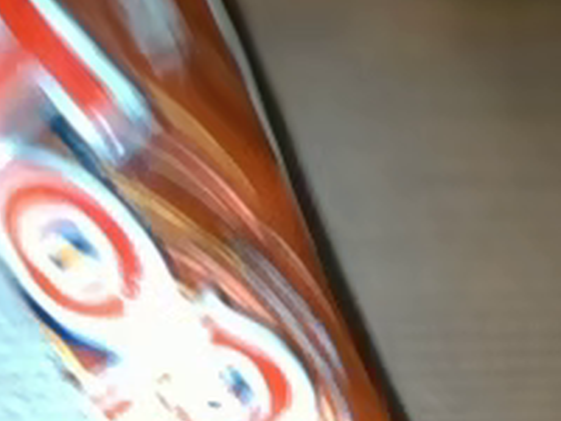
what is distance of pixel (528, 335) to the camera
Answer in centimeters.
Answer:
16.6 cm
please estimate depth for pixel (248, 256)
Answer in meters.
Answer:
0.138 m
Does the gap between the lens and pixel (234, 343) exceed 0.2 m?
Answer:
No
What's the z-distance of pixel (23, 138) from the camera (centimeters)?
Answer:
12.6 cm
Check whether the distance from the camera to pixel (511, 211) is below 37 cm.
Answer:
Yes
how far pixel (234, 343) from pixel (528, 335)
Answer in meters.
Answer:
0.058 m
